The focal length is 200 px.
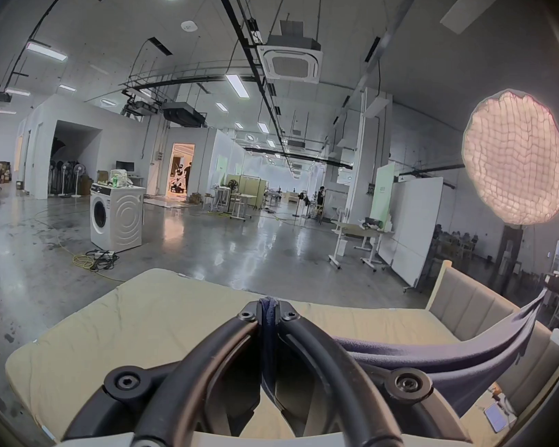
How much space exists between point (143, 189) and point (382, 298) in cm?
352.2

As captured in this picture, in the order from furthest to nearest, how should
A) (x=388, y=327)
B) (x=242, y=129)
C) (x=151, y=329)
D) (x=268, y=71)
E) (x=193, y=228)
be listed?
(x=242, y=129)
(x=193, y=228)
(x=268, y=71)
(x=388, y=327)
(x=151, y=329)

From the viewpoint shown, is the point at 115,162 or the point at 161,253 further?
the point at 115,162

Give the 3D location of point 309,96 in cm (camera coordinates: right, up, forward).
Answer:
(124.3, 499.7, 659.8)

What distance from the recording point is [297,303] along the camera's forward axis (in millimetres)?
1104

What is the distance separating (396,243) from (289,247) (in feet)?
7.184

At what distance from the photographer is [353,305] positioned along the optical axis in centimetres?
204.9

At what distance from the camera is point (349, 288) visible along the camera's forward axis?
2.486 meters

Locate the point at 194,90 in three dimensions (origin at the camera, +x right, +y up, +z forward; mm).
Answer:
(-3354, 5336, 6115)

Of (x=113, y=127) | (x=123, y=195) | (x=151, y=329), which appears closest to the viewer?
(x=151, y=329)

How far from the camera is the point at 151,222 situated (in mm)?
3668

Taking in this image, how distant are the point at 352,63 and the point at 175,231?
645.3cm

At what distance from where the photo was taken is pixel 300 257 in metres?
3.501

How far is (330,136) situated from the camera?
756.6 centimetres

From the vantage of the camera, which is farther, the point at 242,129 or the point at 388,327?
the point at 242,129

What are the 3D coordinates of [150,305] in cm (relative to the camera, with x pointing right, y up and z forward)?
(-61.4, -40.6, 75.5)

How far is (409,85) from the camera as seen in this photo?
4.170 meters

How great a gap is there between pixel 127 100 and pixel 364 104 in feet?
28.055

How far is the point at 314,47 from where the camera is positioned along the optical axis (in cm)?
216.9

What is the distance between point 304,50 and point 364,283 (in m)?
3.638

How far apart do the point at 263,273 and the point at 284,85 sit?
6.973 metres

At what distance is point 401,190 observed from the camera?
355.2 cm

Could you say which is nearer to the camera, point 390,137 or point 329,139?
point 390,137
